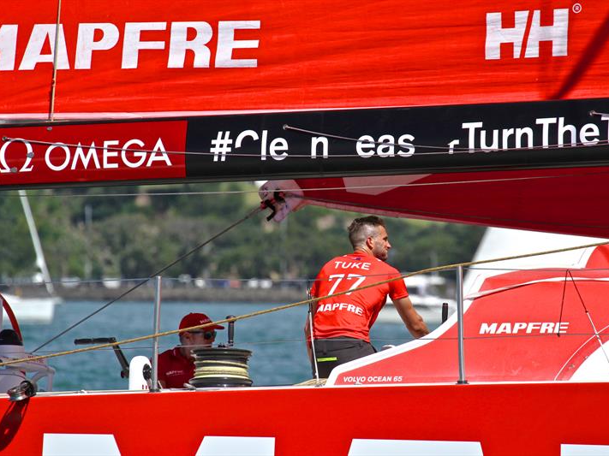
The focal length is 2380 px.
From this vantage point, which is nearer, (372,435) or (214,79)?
(372,435)

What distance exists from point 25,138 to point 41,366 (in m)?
1.15

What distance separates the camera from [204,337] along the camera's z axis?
1162 cm

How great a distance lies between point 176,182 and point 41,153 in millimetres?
625

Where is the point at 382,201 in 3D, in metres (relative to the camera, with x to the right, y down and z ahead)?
(0.41, -0.14, 12.49)

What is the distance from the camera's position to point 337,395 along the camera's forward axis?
9.13 m

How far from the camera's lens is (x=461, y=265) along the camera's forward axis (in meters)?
8.89

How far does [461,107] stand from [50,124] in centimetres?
196

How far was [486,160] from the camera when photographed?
9.79 meters

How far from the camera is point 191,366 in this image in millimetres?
11382

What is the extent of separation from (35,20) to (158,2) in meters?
0.67

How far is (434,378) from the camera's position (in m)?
9.55

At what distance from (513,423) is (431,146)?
1624mm

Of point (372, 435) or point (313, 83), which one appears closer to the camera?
point (372, 435)

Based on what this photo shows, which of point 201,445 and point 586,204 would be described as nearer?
point 201,445

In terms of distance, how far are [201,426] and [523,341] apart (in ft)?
5.35

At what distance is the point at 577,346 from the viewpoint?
34.1 feet

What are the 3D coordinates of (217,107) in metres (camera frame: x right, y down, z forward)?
(-0.41, -0.58, 11.37)

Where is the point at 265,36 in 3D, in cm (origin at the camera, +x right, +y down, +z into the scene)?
(-19, -91, 1134)

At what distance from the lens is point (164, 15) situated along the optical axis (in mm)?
11545

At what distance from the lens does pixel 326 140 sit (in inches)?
400
